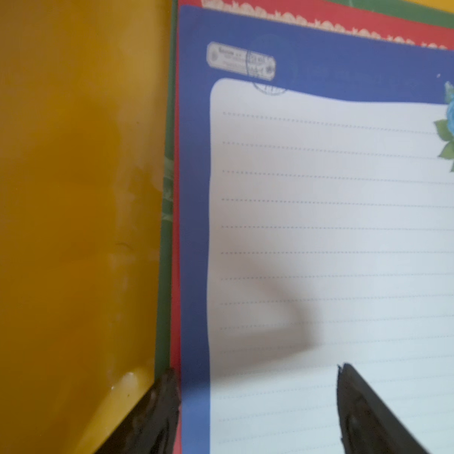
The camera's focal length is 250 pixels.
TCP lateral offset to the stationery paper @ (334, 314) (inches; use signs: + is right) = +1.2
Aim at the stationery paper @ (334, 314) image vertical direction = up
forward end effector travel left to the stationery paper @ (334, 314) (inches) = 0.6
